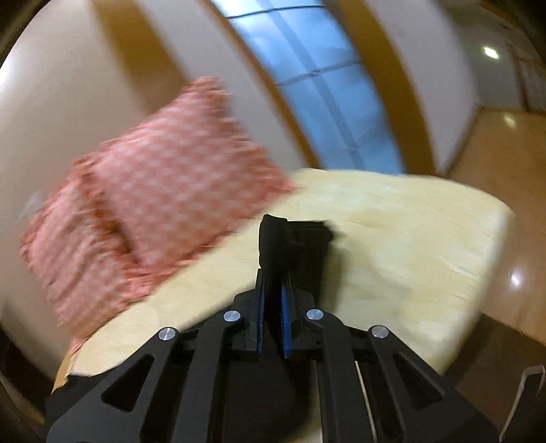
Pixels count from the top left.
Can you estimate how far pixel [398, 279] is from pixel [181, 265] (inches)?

17.3 in

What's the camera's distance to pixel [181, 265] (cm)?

45.0 cm

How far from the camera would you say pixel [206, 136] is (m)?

0.439 m

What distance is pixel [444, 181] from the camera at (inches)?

8.4 in

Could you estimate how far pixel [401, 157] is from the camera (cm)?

128.7 cm

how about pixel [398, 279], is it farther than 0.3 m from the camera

No

